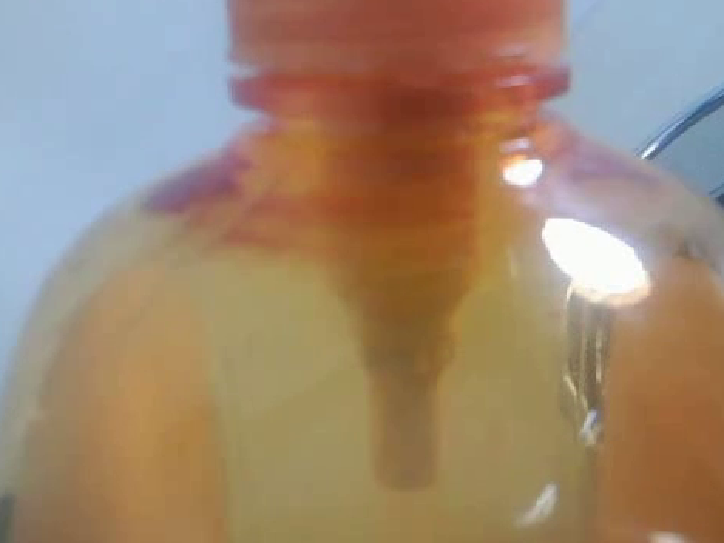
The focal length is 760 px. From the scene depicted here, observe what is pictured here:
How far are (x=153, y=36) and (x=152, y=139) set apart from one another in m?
0.052

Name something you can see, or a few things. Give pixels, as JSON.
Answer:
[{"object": "bottle", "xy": [412, 391]}]

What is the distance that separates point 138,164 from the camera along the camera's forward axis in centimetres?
40.5

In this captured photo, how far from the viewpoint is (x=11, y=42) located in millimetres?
369

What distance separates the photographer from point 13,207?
1.264 feet

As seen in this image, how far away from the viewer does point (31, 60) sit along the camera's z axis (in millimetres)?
374

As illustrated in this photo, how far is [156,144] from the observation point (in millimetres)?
408

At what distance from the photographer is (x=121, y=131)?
0.398 metres

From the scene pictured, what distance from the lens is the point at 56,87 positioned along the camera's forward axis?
38.0 centimetres

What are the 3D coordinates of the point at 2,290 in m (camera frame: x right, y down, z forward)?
(-0.177, 0.009, 0.391)

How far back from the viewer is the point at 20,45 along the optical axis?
0.370 metres

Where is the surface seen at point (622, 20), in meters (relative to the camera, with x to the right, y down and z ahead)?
(0.182, -0.175, 0.521)
